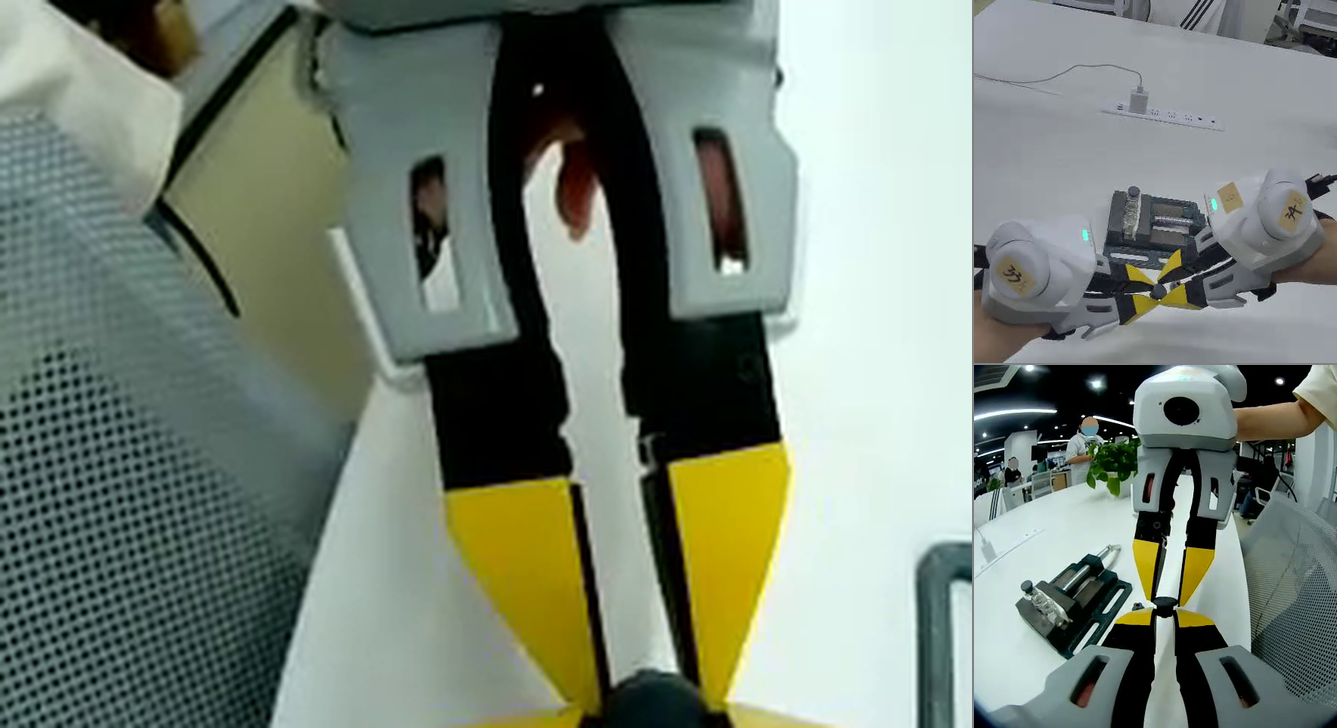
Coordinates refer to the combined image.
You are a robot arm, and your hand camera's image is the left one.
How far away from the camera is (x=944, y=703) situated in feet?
0.57

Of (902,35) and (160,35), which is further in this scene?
(160,35)

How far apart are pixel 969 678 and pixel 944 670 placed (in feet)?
0.03

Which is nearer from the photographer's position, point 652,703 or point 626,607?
point 652,703

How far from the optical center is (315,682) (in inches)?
8.53

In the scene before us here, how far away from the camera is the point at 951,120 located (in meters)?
0.32

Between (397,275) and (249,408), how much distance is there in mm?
136

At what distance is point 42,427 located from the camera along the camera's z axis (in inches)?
7.85

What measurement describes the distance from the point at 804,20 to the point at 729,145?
334mm

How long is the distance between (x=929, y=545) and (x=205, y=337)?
230 millimetres

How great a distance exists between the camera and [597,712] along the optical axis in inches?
4.75

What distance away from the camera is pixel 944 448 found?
0.732 feet

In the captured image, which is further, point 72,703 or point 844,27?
point 844,27

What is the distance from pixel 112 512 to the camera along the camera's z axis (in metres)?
0.21

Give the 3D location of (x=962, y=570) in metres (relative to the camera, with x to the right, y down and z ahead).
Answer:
(0.137, 0.063, 0.194)

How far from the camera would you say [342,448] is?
0.890 ft

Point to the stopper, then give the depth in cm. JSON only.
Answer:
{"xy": [649, 722], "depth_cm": 11.6}

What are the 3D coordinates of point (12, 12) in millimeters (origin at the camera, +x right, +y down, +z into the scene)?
(-147, -100, 187)
